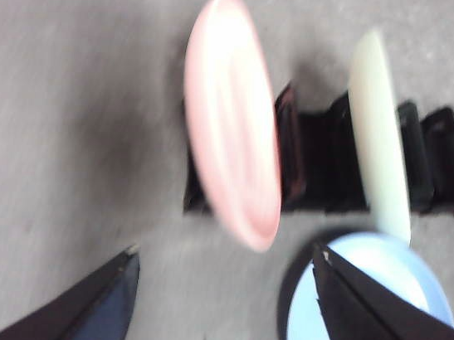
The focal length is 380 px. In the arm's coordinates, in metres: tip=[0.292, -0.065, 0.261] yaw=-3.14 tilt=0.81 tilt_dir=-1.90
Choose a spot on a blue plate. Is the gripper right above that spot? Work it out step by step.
Blue plate: at (385, 258)
Spot straight below the gripper: (141, 298)
Offset right in the image ≈ 0.257 m
Offset up in the image ≈ 0.046 m
Image right, in the arm's axes = (cos(yaw), sin(yaw)) = (cos(-3.14), sin(-3.14)) = (-1.000, -0.002)
Image up, in the arm's axes = (-sin(yaw), cos(yaw)) = (0.002, -1.000)
Move = offset right × image right + offset up × image up = 0.257 × (-1.000, -0.002) + 0.046 × (0.002, -1.000) = (-0.257, -0.047) m
New position = tip + move = (0.292, -0.065) + (-0.257, -0.047) = (0.035, -0.112) m
Length of the move = √((-0.257)² + (-0.047)²) = 0.261 m
Lined up (within 0.02 m)? 0.261 ≥ 0.02, so no
